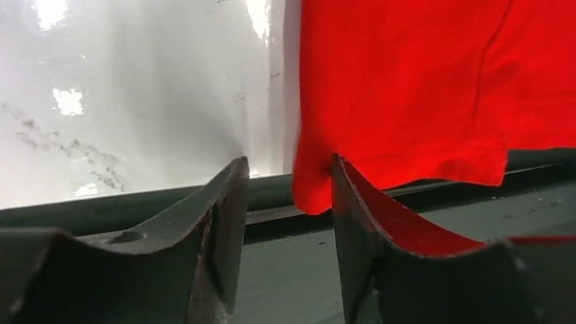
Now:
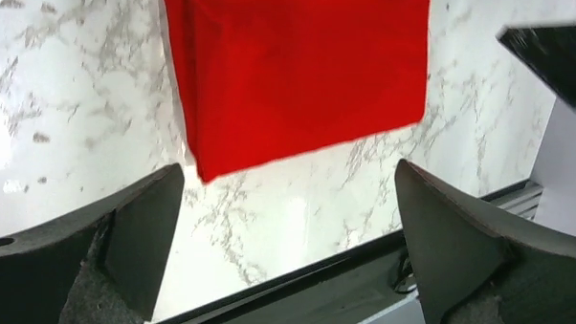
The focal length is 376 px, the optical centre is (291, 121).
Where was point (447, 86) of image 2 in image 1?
out of view
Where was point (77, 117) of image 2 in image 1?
out of view
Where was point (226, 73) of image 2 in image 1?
out of view
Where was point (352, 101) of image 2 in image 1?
out of view
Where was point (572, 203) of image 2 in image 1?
out of view
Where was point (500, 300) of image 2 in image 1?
on the gripper
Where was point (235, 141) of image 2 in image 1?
out of view
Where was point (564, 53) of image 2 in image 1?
out of view
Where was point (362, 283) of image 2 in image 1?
[558, 223]
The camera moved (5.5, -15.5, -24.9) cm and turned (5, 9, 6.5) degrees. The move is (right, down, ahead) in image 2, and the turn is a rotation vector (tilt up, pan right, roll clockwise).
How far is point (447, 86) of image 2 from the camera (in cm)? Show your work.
In image 1: out of view, so can't triangulate
Depth by eye ≈ 48.0 cm
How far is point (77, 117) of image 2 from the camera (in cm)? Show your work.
In image 1: out of view, so can't triangulate
Depth by eye ≈ 27.0 cm
